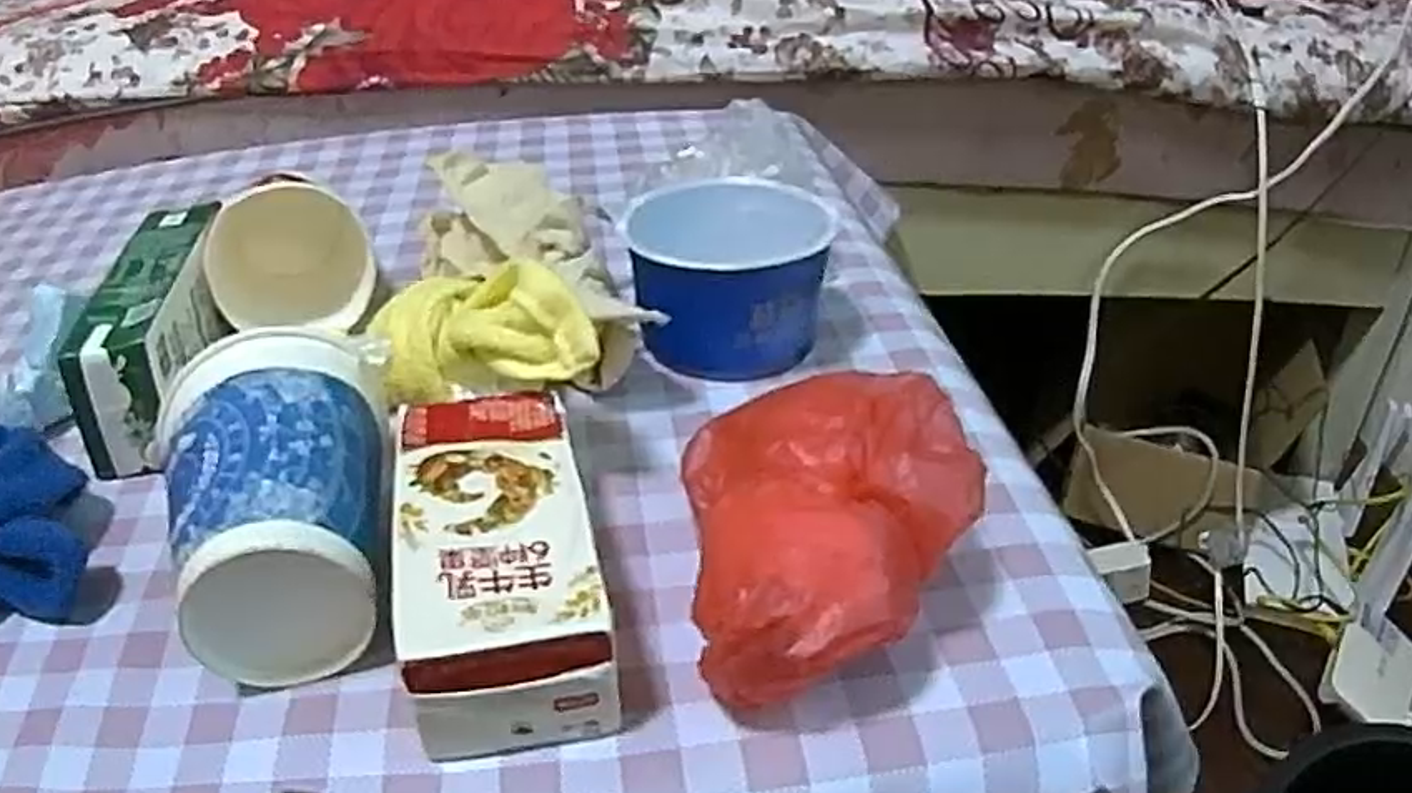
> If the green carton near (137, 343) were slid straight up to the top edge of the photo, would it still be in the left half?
yes
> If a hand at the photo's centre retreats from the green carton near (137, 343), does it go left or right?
right
